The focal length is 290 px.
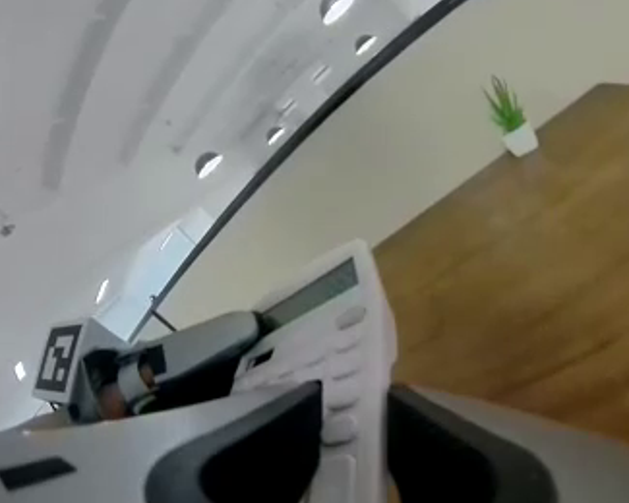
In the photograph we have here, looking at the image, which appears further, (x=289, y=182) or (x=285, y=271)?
(x=285, y=271)

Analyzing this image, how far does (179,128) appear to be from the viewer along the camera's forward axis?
15.072 feet

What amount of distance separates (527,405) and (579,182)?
256 mm

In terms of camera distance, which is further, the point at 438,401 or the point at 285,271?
the point at 285,271

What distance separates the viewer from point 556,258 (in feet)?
0.706

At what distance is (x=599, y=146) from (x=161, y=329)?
120.8cm

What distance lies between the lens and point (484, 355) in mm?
214

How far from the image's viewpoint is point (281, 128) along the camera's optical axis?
5.300 metres

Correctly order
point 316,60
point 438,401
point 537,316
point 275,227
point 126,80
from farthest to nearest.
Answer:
point 316,60 → point 126,80 → point 275,227 → point 537,316 → point 438,401

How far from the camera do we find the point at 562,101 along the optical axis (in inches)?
14.11

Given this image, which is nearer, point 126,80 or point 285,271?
point 285,271

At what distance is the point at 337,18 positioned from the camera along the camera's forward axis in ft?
10.122

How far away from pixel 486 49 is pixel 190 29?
417.8 centimetres

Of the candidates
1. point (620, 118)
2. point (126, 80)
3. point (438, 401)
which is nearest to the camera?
point (438, 401)

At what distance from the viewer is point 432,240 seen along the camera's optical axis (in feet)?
1.398

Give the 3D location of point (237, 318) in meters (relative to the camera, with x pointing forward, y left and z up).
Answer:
(0.186, 0.050, -0.043)

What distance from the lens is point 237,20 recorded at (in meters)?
3.284

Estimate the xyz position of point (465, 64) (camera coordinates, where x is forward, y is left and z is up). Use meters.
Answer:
(0.386, -0.240, 0.309)

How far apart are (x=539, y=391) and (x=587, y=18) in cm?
58.5

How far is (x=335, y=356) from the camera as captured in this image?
4.86 inches

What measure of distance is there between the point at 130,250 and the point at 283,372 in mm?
6349

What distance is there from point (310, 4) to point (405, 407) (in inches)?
196.45

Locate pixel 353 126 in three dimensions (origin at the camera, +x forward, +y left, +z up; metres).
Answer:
(0.491, -0.065, 0.223)
